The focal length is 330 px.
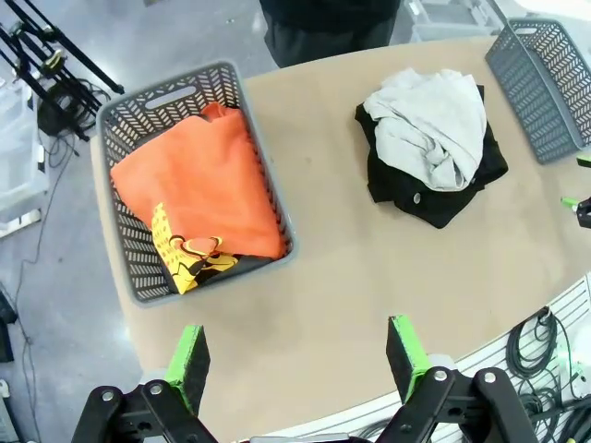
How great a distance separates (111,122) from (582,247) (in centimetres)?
94.6

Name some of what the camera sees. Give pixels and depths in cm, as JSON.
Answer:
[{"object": "bench", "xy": [342, 278], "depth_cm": 51.8}]

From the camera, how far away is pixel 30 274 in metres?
1.36

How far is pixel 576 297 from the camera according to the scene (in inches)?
25.91

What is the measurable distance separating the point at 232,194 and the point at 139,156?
0.14 meters

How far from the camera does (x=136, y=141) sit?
1.757ft

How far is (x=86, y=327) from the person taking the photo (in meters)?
1.33

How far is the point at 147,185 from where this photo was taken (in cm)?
37.8

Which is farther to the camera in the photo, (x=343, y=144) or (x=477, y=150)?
(x=343, y=144)

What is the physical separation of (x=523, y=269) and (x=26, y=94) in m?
2.36

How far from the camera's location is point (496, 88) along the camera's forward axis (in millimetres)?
585

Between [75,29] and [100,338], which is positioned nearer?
[100,338]

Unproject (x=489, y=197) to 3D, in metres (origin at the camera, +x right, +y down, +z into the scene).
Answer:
(0.364, -0.049, 0.545)

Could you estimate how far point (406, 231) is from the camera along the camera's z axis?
0.53 m

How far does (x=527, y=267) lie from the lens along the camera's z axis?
1.724 ft

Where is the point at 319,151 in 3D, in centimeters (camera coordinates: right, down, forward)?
(4.4, -12.0, 54.9)

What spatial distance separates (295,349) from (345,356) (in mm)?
81

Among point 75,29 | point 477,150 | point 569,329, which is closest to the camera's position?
point 477,150
